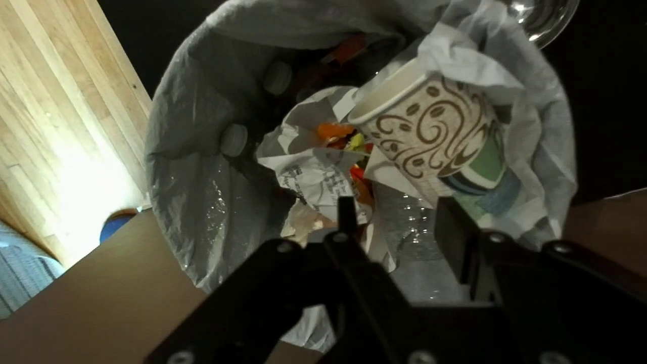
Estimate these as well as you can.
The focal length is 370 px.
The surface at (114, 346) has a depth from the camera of 0.62 m.
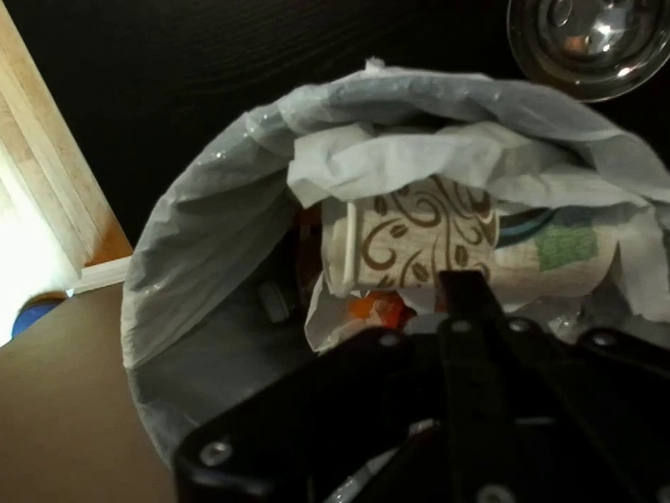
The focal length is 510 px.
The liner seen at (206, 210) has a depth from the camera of 0.22 m.
